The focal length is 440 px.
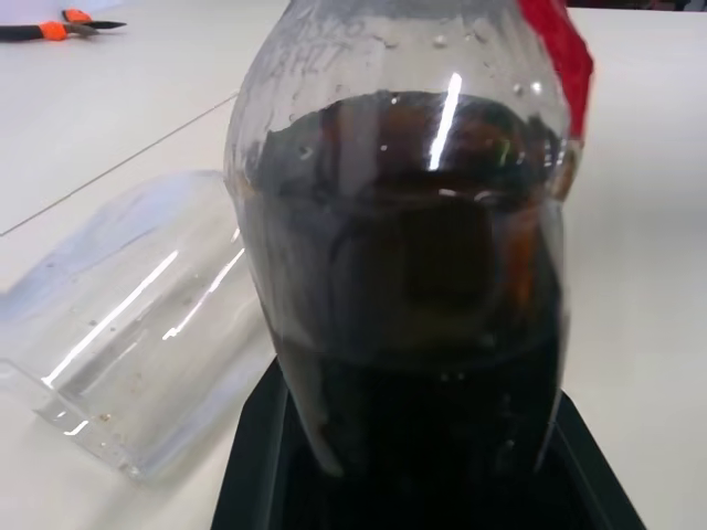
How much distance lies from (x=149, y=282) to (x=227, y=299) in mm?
37

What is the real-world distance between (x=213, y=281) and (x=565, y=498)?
0.16 m

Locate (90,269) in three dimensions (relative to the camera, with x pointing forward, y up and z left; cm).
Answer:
(19.3, 0.0, 11.8)

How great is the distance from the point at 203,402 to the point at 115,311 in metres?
0.06

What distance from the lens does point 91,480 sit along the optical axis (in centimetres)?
12.8

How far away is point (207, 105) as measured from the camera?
0.33 m

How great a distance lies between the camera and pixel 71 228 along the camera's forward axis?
0.22 m

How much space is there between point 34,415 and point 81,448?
24 mm

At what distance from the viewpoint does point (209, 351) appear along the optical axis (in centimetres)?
16.1

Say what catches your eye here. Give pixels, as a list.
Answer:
- bottle [409, 254]

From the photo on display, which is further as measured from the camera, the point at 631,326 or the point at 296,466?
the point at 631,326

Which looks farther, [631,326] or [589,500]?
[631,326]

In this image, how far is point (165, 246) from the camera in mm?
203

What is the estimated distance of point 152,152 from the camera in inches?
10.92

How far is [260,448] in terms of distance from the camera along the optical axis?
0.06 m

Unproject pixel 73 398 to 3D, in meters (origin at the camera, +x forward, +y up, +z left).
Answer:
(0.147, -0.044, 0.096)

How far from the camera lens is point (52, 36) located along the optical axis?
0.48m

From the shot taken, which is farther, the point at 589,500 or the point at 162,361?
the point at 162,361
